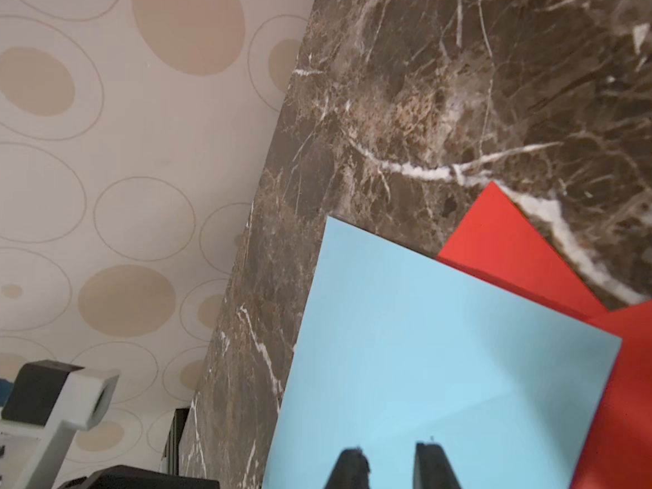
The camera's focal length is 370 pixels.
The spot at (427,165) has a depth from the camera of 0.169m.
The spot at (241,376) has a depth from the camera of 0.365m.
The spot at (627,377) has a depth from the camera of 0.080m.
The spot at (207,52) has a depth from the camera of 0.442m.
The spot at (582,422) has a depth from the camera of 0.088m.
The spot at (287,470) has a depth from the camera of 0.241m.
